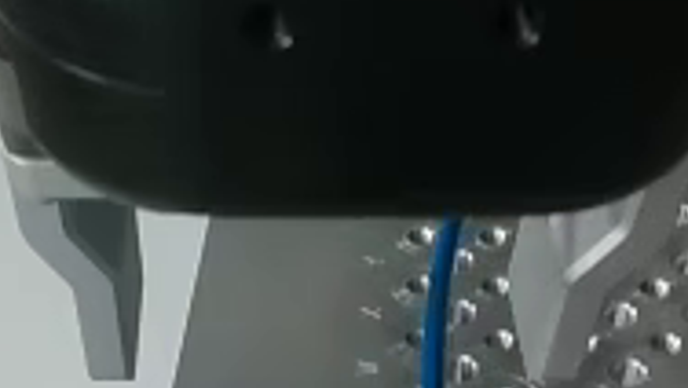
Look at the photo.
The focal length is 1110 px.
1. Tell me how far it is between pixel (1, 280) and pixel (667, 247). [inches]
40.8 in
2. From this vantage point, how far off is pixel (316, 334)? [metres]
0.288 m
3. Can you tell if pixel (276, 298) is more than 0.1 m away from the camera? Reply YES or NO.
YES
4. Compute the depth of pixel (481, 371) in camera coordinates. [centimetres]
27.6 cm
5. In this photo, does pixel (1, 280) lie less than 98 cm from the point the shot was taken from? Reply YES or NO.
NO
